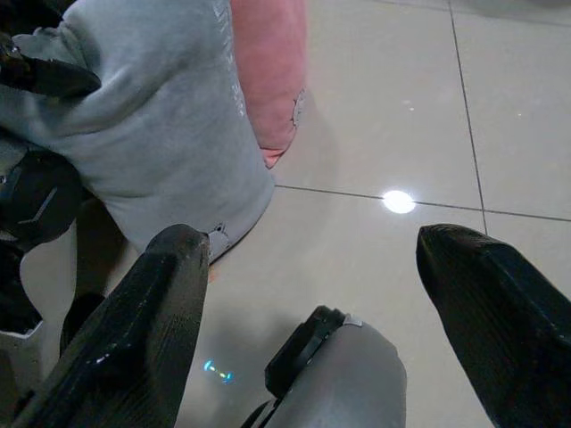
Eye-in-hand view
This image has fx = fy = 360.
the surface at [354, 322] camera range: 0.269 meters
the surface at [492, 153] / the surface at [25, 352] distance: 0.798 meters
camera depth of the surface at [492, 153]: 0.705 meters
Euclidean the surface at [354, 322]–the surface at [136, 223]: 0.295 meters
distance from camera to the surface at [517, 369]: 0.064 meters
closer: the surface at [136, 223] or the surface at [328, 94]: The surface at [136, 223]
